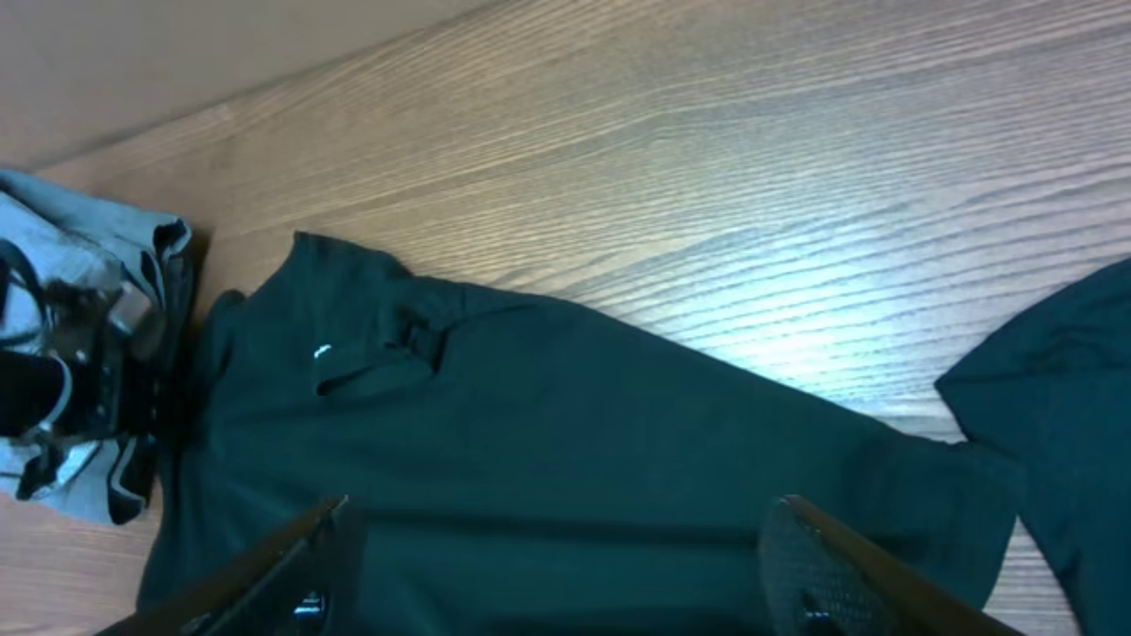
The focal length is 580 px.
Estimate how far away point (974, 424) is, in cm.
31.8
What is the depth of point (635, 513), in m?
0.38
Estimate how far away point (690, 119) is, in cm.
42.5
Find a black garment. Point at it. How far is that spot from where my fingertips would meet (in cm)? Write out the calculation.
Where the fingertips would meet: at (559, 526), depth ≈ 9.5 cm
Black garment: at (568, 460), depth ≈ 40.5 cm
Ahead = object depth - fingertip depth = 40.5 - 9.5 = 31.0 cm
Right of the fingertips ≈ 0.6 cm
Down from the fingertips ≈ 6.7 cm
Distance = √(ahead² + right² + down²) = √(31.0² + 0.6² + 6.7²) = 31.7 cm
